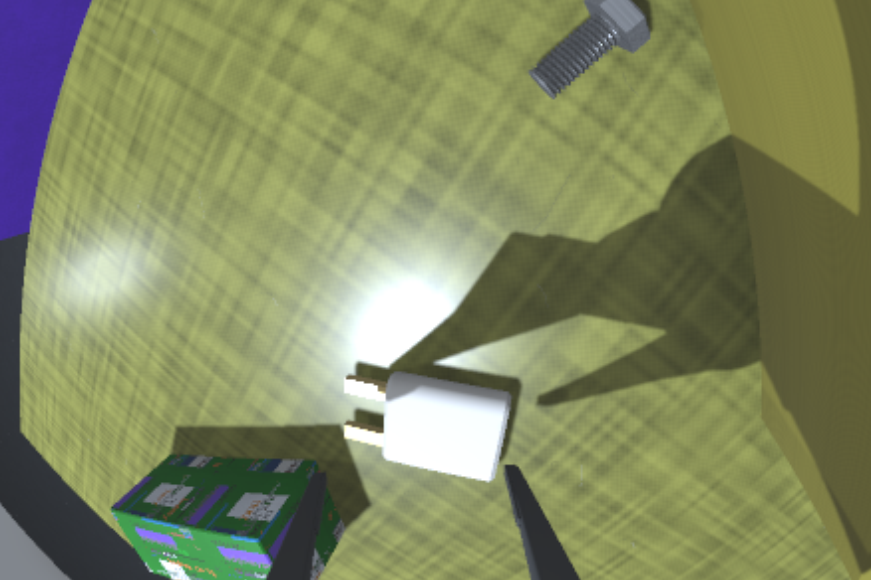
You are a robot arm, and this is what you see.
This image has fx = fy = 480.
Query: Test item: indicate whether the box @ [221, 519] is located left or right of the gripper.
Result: left
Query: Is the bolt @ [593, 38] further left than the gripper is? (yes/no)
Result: no
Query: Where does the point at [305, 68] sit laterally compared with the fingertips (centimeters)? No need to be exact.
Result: 4 cm left
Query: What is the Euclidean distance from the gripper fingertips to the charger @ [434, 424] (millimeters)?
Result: about 23 mm
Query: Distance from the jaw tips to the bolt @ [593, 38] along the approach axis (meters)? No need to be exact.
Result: about 0.02 m
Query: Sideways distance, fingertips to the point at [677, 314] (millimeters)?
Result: 90 mm right
